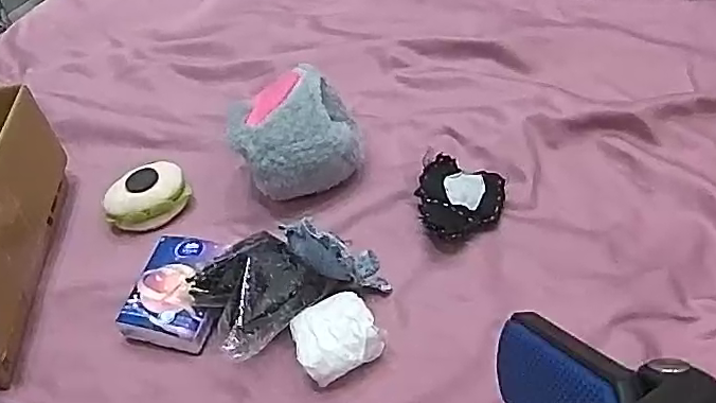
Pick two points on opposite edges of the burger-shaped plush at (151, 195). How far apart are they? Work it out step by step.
Physical size ≈ 6.1 cm
Edges: (106, 218), (184, 179)
Size in the image = √((184 - 106)² + (218 - 179)²) = 87 px
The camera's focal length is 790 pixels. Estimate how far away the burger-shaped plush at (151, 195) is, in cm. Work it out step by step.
Distance = focal length × physical size / size in the image = 790 × 6.1 / 87 = 55.4 cm
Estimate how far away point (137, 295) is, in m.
0.467
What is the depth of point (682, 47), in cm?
55.0
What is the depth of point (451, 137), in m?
0.531
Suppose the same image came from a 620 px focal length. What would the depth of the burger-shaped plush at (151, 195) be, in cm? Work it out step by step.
Distance = focal length × physical size / size in the image = 620 × 6.1 / 87 = 43.5 cm
